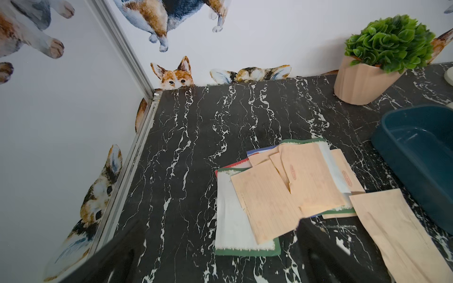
The forward distance from the fingertips along the tool axis to the stationery paper at pixel (272, 212) is sixteen centimetres.
The arm's lateral step to align the jaws with the stationery paper at pixel (272, 212) is ten centimetres right.
